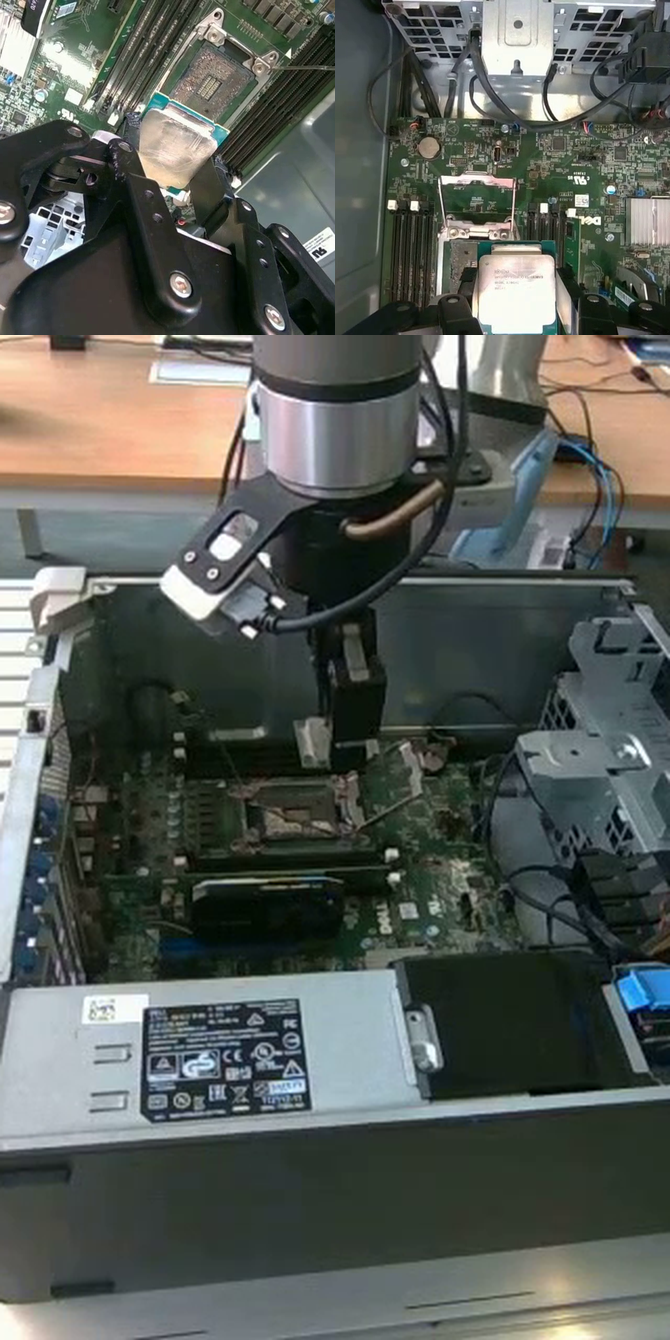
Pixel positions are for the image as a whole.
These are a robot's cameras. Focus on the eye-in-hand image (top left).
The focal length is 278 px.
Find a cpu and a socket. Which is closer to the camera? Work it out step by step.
Cpu: at (176, 143), depth ≈ 14.4 cm
Socket: at (214, 83), depth ≈ 22.9 cm
Comparison: 14.4 < 22.9
Closer to the camera: cpu
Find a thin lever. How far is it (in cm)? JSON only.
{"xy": [321, 67], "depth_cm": 21.8}
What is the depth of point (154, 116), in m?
0.136
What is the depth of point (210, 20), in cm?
20.4
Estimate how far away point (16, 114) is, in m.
0.251
